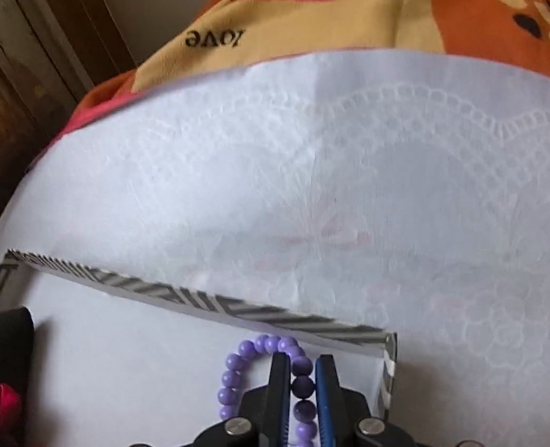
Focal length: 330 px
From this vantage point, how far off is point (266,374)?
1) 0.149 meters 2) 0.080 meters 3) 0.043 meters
1) 0.149 meters
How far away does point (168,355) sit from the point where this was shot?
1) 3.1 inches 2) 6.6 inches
2) 6.6 inches
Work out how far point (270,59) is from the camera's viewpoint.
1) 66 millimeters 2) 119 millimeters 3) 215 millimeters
3) 215 millimeters
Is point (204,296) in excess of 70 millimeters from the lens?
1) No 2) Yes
2) Yes
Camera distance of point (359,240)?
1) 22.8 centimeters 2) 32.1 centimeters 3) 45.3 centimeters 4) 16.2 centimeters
4) 16.2 centimeters
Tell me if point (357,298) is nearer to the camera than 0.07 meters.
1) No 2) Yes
1) No
